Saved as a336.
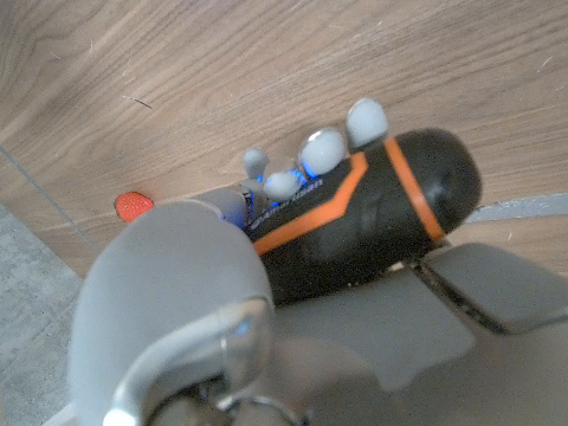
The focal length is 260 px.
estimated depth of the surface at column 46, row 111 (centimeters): 35.2
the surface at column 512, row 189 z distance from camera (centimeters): 22.1
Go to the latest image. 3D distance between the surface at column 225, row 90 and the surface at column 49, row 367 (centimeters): 81.0
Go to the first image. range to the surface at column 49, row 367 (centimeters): 63.4
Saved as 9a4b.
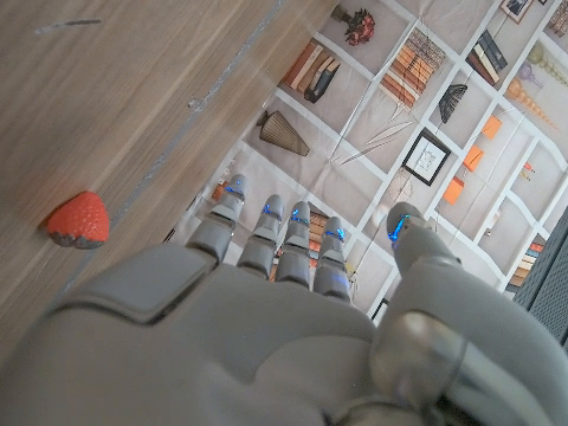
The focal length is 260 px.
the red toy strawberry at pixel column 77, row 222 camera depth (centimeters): 23.9
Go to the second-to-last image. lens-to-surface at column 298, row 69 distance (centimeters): 21.9
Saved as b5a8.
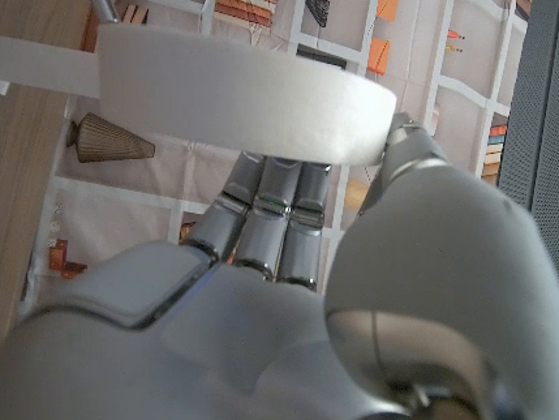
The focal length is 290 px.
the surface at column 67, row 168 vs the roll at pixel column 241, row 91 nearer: roll at pixel column 241, row 91
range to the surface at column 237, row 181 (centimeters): 12.6
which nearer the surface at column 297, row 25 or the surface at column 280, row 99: surface at column 280, row 99
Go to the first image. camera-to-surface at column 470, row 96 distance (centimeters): 19.4
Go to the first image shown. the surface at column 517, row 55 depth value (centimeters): 17.4
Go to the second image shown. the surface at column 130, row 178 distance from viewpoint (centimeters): 31.8
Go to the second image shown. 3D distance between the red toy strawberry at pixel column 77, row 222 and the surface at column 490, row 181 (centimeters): 86.4
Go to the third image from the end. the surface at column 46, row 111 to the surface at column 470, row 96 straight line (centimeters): 48.7
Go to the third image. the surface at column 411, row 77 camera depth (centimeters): 57.1
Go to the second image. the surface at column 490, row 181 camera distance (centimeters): 67.5
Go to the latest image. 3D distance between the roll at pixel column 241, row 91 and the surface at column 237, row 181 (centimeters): 5.0
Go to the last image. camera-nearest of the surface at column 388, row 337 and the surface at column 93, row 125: surface at column 388, row 337
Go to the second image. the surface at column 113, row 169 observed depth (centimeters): 27.8
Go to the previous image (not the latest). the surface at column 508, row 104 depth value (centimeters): 67.7
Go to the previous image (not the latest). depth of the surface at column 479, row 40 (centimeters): 67.4
